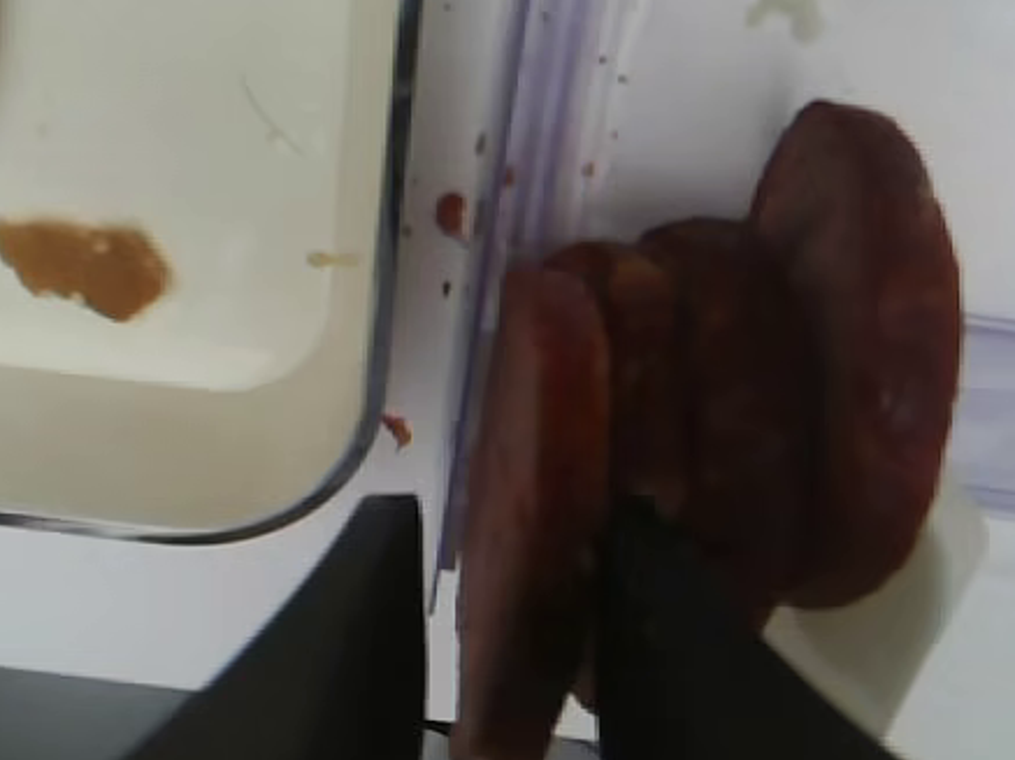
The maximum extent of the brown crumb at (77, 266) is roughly 24mm.
